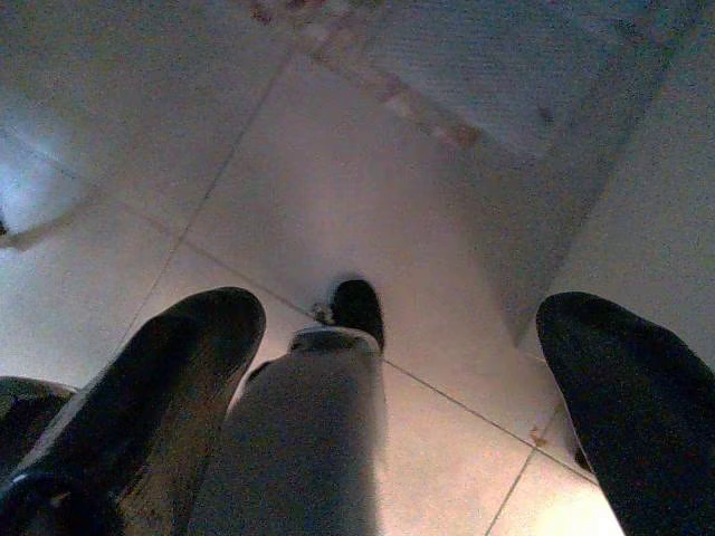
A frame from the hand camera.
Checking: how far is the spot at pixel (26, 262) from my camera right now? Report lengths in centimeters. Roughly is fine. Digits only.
63
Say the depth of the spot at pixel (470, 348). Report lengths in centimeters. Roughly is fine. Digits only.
61
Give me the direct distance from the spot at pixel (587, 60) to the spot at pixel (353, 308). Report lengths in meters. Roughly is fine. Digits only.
0.45
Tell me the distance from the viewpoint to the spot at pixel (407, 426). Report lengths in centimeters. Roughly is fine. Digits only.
61
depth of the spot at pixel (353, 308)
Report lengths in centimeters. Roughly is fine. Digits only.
59
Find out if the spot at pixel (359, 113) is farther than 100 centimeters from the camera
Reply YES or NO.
NO.
